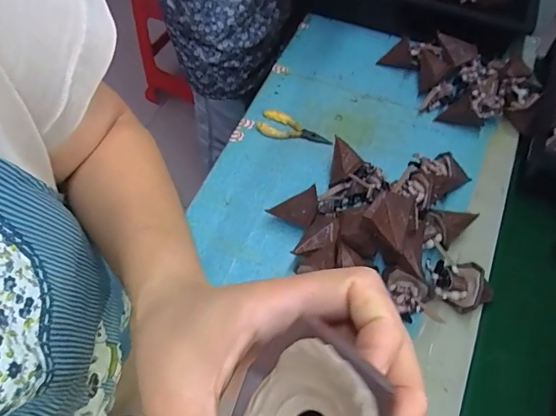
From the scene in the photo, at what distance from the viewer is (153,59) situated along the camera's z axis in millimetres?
1523

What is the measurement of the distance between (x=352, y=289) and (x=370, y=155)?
1.937 feet

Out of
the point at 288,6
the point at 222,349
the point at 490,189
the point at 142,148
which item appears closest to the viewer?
the point at 222,349

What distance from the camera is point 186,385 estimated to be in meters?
0.160

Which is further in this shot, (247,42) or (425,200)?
(247,42)

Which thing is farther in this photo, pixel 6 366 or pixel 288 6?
pixel 288 6

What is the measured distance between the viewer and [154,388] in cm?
16.2

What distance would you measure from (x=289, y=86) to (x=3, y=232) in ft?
2.060

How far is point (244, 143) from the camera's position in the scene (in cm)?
69.9

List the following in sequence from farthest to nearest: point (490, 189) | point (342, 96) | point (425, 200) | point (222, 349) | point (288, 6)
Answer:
point (288, 6), point (342, 96), point (490, 189), point (425, 200), point (222, 349)

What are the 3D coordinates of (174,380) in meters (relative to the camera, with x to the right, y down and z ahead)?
(-0.040, 0.067, 0.162)

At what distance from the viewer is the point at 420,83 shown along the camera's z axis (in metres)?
0.757

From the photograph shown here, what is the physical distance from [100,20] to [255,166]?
42.0cm

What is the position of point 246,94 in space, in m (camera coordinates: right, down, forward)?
(-0.082, -0.297, 1.089)

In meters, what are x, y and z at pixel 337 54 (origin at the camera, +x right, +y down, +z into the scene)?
(0.115, -0.297, 0.809)

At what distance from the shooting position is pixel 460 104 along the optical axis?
0.714 meters

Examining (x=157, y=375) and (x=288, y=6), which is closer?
(x=157, y=375)

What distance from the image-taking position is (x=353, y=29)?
2.733 ft

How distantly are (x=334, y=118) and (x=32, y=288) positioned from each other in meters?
0.606

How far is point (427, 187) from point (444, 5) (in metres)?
0.391

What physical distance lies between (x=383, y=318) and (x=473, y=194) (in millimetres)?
605

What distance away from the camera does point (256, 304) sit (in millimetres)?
165

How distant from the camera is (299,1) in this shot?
0.886m
